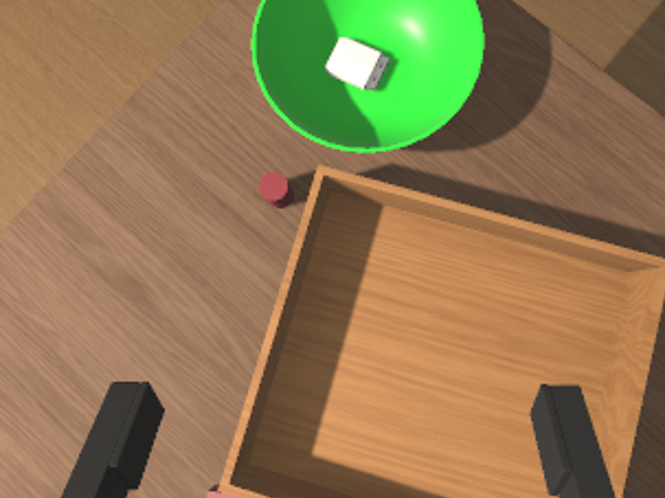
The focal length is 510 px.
Q: Is the bowl @ (380, 16) more distant from the camera than 340mm?
A: yep
Q: Depth estimate for the cap @ (275, 189), please. Answer in millimeters.
A: 421mm
Q: How much extra depth does pixel (34, 60) have over the bin @ (442, 376)? Answer in millimeters.
A: 996mm
Q: Which has the lower depth value, pixel (93, 55) or the plug @ (356, 64)?
A: the plug @ (356, 64)
Q: distance from the bowl @ (380, 16) to the cap @ (275, 189)? Answer in millimeters.
A: 186mm
Q: Find the real distance, not the image one, between the plug @ (356, 64) and the bin @ (442, 376). Answer in millimeters.
A: 275mm
Q: Find the depth of pixel (352, 3). Answer in millimeters.
A: 449mm
